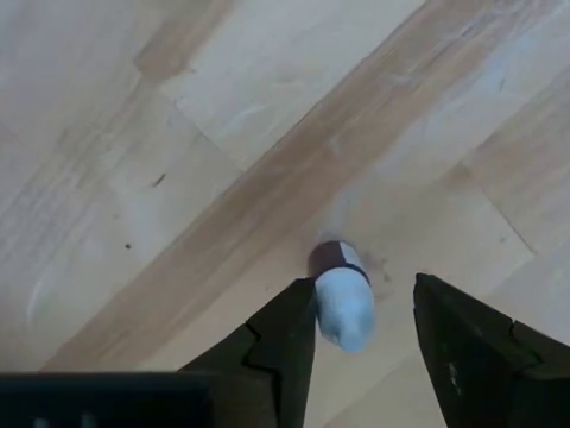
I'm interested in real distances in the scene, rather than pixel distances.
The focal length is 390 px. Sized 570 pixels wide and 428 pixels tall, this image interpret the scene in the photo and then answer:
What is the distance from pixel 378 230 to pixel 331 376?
0.066m

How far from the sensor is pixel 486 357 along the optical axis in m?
0.063

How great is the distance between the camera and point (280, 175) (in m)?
0.137

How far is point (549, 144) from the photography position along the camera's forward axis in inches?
5.11

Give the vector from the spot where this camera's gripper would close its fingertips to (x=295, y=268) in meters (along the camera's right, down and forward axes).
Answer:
(-0.018, 0.000, 0.038)

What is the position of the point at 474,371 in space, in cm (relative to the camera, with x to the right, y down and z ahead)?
(3.5, 2.9, 6.7)

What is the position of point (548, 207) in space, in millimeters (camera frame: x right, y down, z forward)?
(100, -3, 136)

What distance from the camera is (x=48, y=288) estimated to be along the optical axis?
0.152 m

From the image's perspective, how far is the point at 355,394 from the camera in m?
0.161

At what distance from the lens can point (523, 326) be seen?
2.67 inches

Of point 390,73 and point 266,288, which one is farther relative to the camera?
point 266,288

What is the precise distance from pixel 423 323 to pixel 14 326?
0.152m

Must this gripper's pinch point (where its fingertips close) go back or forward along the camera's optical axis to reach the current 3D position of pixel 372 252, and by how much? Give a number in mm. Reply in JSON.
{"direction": "forward", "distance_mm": 36}

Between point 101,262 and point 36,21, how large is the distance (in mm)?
80

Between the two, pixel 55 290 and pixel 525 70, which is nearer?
pixel 525 70

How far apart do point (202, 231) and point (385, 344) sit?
8.6 centimetres

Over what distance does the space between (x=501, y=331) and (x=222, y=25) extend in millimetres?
117

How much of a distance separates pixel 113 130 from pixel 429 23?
11.1cm

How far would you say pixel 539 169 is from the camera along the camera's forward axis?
0.434 feet

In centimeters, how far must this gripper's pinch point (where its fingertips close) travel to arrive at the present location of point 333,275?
1.0

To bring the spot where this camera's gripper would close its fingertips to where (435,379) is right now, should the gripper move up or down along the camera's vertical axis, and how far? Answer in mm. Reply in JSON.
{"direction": "down", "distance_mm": 19}

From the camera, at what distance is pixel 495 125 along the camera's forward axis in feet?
0.423

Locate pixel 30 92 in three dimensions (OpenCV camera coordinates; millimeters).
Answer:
(-82, -39, 133)

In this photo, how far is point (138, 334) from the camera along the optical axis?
0.156 meters
